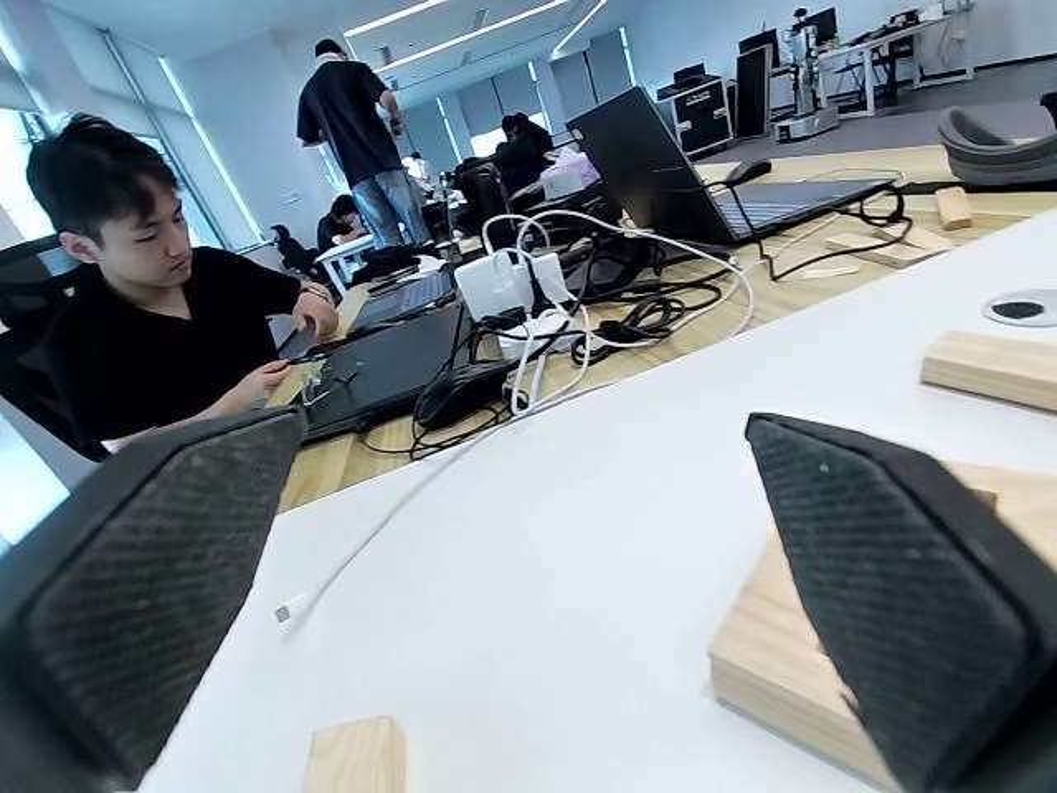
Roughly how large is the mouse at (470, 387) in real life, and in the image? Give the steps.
Physical size ≈ 10.8 cm
Edges: (415, 414), (510, 368)
Size in pixels = √((510 - 415)² + (414 - 368)²) = 106 px
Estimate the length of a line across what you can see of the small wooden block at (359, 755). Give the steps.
Physical size ≈ 3.9 cm
Edges: (311, 755), (405, 755)
Size in pixels = 405 - 311 = 94 px
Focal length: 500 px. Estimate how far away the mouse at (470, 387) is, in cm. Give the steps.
Depth = focal length × physical size / size in pixels = 500 × 10.8 / 106 = 50.9 cm
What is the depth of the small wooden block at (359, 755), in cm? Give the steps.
Depth = focal length × physical size / size in pixels = 500 × 3.9 / 94 = 20.7 cm
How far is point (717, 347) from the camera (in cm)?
44.2
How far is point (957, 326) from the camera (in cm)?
35.2
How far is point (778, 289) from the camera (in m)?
0.53
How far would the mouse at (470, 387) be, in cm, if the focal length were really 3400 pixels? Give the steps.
Depth = focal length × physical size / size in pixels = 3400 × 10.8 / 106 = 346.4 cm
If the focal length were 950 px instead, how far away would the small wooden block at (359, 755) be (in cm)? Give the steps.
Depth = focal length × physical size / size in pixels = 950 × 3.9 / 94 = 39.4 cm
